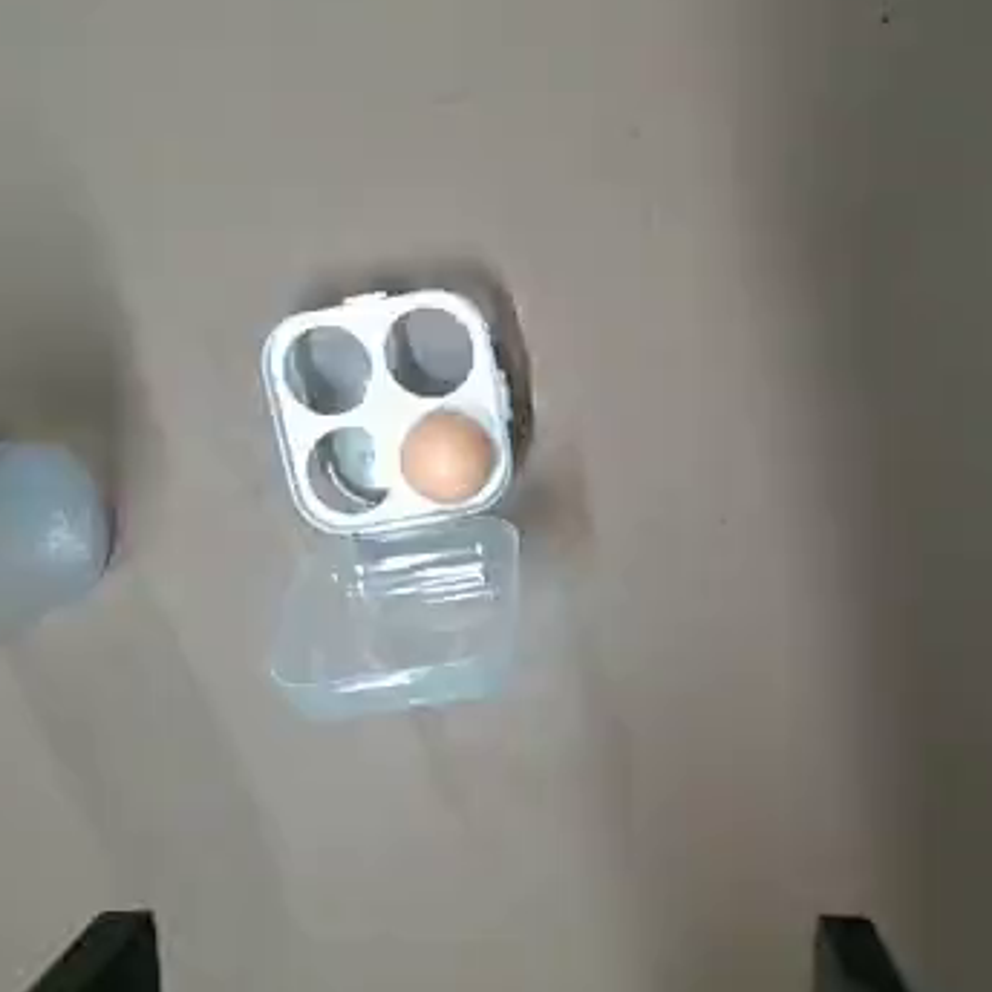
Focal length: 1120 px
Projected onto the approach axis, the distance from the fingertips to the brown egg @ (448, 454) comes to 0.337 m.
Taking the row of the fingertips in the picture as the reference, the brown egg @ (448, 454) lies above it.
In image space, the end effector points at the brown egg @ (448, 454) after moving up.
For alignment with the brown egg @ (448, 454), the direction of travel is left.
